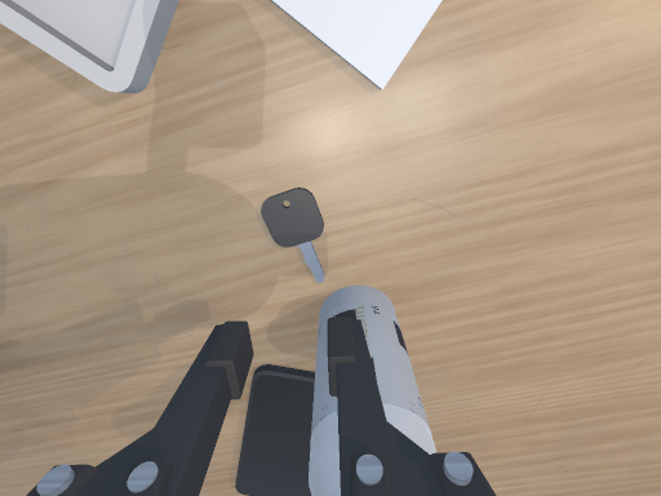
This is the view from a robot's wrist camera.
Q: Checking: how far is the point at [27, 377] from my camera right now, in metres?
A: ~0.204 m.
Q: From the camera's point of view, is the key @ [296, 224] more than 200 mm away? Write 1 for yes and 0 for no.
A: 0
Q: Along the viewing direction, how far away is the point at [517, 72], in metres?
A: ~0.123 m.
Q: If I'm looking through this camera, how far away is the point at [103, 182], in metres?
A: ~0.145 m.
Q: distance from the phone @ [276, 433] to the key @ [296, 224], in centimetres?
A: ~16.0 cm.
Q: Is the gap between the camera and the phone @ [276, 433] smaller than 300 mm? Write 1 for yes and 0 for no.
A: 1
